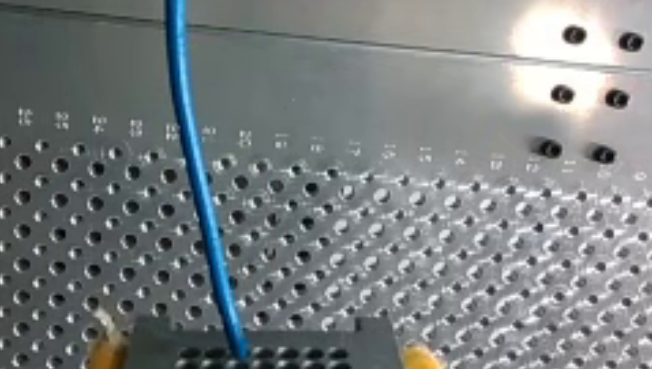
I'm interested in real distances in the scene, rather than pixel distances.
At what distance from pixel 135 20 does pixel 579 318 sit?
0.304m

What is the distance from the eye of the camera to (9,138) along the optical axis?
44.1 cm

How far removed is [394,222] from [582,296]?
120 mm

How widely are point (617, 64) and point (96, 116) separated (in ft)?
0.916

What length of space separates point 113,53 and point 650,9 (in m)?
0.281

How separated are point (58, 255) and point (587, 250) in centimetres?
30.3

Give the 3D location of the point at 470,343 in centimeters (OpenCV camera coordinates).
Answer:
(8.6, 9.4, 49.1)

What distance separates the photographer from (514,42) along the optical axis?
45.1 cm

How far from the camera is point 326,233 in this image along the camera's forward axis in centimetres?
46.6

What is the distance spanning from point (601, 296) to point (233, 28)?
10.26 inches

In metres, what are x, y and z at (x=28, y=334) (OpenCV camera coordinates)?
(-0.174, 0.087, 0.464)

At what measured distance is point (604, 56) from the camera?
1.499 feet

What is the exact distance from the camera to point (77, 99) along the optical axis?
43.6cm

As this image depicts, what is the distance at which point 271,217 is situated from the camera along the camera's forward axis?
0.466 meters

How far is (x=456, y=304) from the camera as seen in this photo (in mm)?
484

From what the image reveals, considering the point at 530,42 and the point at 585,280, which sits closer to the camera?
the point at 530,42

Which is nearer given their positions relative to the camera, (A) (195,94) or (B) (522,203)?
(A) (195,94)

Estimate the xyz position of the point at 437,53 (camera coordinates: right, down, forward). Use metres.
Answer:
(0.059, -0.069, 0.449)

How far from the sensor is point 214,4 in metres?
0.431

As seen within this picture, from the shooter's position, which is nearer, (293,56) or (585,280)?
(293,56)

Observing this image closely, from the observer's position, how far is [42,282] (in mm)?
461
